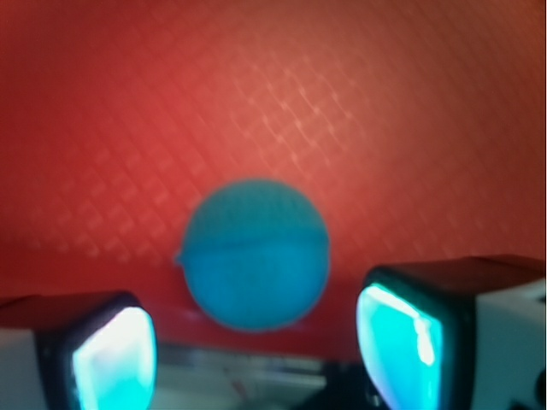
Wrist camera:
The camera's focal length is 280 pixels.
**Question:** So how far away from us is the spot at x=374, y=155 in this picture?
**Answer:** Roughly 10.9cm from the viewpoint.

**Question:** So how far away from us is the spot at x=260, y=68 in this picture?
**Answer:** Roughly 10.6cm from the viewpoint.

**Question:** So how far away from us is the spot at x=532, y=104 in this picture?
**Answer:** Roughly 11.1cm from the viewpoint.

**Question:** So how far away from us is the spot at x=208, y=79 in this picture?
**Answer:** Roughly 10.6cm from the viewpoint.

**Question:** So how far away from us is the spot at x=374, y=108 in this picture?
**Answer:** Roughly 10.8cm from the viewpoint.

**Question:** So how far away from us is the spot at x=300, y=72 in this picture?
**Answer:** Roughly 10.7cm from the viewpoint.

